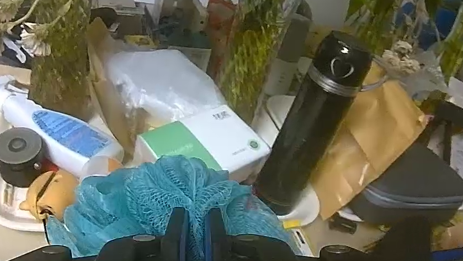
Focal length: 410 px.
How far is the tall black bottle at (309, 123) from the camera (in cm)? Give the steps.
True span ~ 6.2 cm
Opposite edges: (287, 113), (334, 135)
Span in pixels = sqrt((334 - 287)**2 + (135 - 113)**2) = 52 px
Depth = focal length * true span / span in pixels = 410 * 6.2 / 52 = 48.9 cm
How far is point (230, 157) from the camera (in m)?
0.454
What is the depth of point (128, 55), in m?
0.582
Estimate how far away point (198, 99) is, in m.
0.533
